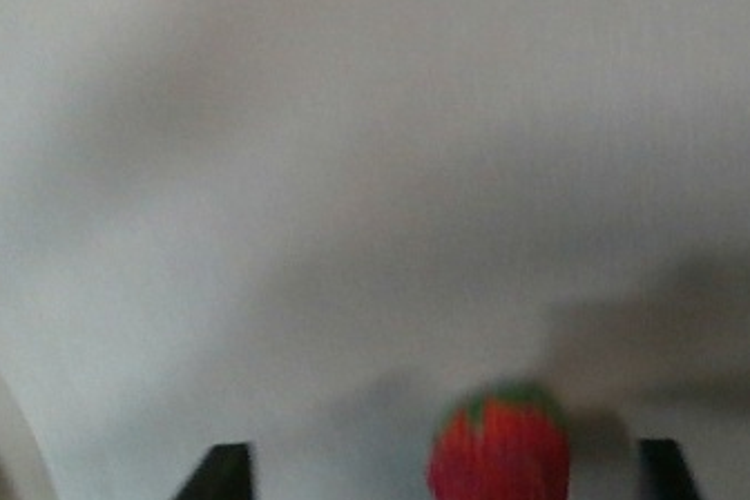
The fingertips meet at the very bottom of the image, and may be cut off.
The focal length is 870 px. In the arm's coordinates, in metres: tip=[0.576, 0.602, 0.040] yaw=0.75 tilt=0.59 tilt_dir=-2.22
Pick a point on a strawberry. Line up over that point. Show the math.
Strawberry: at (501, 483)
Going straight down, the gripper lands at: (518, 418)
Gap right in the picture ≈ 0.000 m
Gap up in the picture ≈ -0.011 m
Picture right, in the arm's axes = (cos(yaw), sin(yaw)) = (cos(0.75), sin(0.75)) = (0.732, 0.682)
Picture up, in the arm's axes = (-sin(yaw), cos(yaw)) = (-0.682, 0.732)
Move = gap right × picture right + gap up × picture up = 0.000 × (0.732, 0.682) + (-0.011) × (-0.682, 0.732) = (0.008, -0.008) m
Target = tip + move = (0.576, 0.602) + (0.008, -0.008) = (0.584, 0.594) m
Distance to move = √(0.008² + (-0.008)²) = 0.011 m
Already lined up (within 0.02 m)? 0.011 < 0.02, so yes
